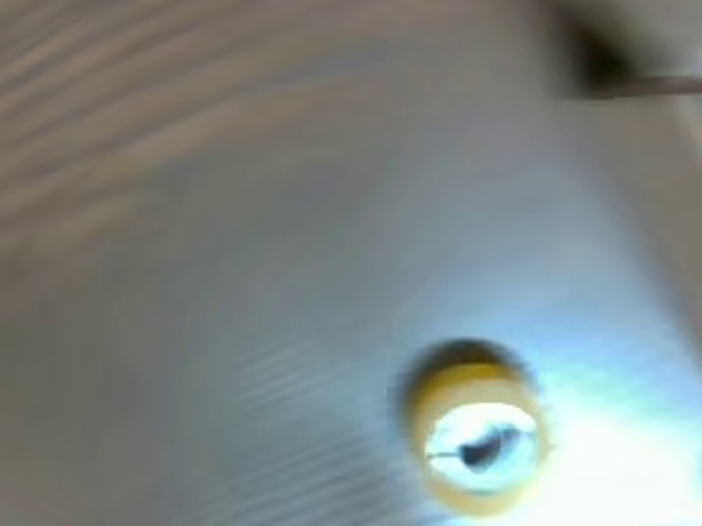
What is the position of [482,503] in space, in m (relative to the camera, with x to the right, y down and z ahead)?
(0.049, 0.093, 0.301)

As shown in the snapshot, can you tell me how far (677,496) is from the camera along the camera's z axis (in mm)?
321

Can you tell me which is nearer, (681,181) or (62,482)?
(681,181)

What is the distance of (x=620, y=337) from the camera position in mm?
309

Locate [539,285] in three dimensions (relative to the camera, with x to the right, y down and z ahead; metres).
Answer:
(0.070, 0.009, 0.304)

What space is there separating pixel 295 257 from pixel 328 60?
74 millimetres

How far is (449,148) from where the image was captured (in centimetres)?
29.4

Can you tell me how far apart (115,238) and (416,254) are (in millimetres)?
117

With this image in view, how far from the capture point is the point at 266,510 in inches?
12.45

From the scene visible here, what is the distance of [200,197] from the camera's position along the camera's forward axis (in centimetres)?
29.4

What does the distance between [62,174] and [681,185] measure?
0.222 metres

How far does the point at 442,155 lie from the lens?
0.295 metres

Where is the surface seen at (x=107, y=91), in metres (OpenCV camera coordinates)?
(-0.092, -0.065, 0.285)

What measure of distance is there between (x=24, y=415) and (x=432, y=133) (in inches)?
7.86

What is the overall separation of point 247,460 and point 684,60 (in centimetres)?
22.1

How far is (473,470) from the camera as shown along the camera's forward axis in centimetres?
30.1

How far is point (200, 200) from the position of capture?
0.294 meters

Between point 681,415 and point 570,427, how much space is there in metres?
0.042

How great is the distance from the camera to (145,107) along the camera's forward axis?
287 mm

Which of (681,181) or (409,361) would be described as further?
(409,361)
